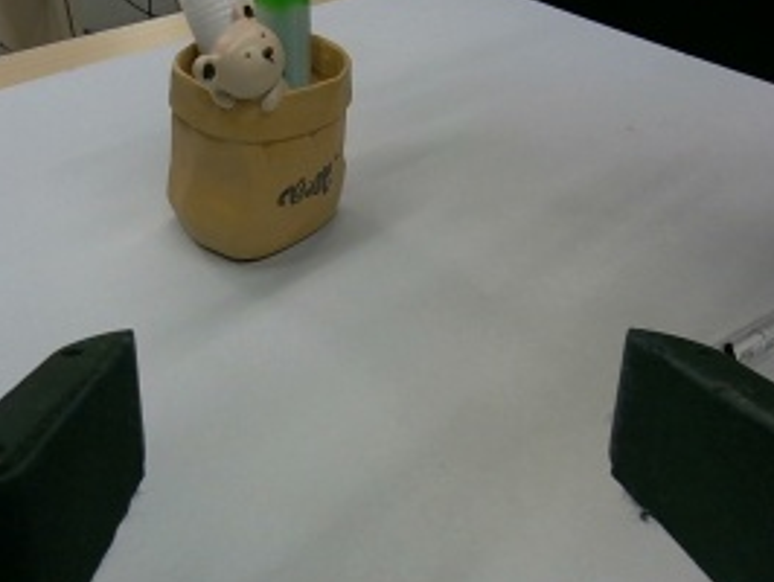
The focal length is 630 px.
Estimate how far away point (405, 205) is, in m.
0.332
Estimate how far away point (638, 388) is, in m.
0.092
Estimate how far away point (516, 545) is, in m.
0.201
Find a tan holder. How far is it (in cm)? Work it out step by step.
Location: (257, 161)
Edge pixels: (173, 146), (341, 146)
Apparent size = 341 - 173 = 168 px
Real size ~ 7.3 cm
Distance from the camera = focal length * real size / apparent size = 630 * 7.3 / 168 = 27.4 cm
